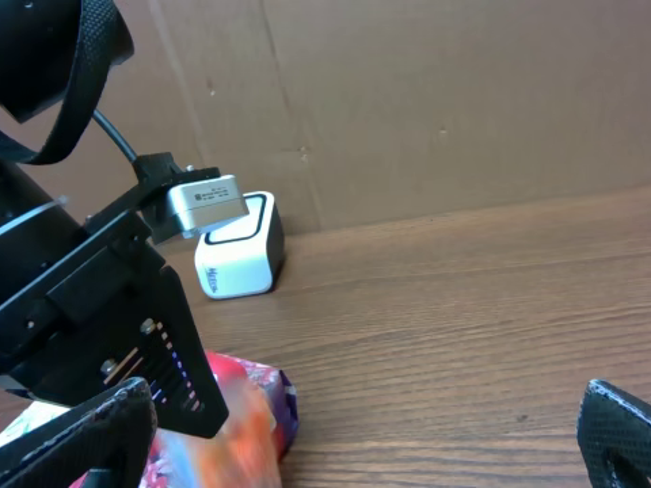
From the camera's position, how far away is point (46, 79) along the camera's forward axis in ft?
0.56

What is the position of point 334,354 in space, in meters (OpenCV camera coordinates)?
(0.009, 0.100, 0.398)

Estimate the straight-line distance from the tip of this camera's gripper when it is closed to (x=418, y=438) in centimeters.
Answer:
23.0

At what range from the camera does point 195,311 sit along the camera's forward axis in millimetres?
536

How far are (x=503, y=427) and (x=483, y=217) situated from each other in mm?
341

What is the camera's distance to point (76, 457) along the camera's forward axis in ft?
0.24

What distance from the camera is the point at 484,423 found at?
29.1 centimetres

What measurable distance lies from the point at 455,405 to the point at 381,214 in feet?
1.18

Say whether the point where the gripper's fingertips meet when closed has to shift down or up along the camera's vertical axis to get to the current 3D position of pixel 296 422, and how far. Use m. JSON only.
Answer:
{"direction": "down", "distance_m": 0.097}

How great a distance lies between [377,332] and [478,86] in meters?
0.34

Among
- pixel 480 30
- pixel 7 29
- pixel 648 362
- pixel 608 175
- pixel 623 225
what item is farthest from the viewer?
pixel 608 175

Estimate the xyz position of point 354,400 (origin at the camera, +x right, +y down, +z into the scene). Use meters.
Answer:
(0.023, 0.122, 0.342)

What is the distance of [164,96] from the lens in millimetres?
622

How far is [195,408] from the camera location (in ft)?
0.65

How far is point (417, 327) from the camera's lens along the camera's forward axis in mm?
402

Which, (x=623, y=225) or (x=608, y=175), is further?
(x=608, y=175)

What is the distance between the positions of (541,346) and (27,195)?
345 mm

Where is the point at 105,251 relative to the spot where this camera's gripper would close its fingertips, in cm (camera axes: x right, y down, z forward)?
(-8.6, -3.2, 6.8)

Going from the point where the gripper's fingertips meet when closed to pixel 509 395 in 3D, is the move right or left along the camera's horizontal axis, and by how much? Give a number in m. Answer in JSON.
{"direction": "right", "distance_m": 0.125}

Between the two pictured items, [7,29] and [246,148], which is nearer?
[7,29]

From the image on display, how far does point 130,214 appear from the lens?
0.559 ft

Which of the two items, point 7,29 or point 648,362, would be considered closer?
point 7,29

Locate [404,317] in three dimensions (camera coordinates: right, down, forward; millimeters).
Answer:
(77, 72, 421)

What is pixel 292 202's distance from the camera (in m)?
0.65

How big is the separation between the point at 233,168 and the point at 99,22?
1.602ft

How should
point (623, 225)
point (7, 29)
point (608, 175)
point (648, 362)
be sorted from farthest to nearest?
point (608, 175)
point (623, 225)
point (648, 362)
point (7, 29)

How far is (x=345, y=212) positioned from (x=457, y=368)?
1.123 feet
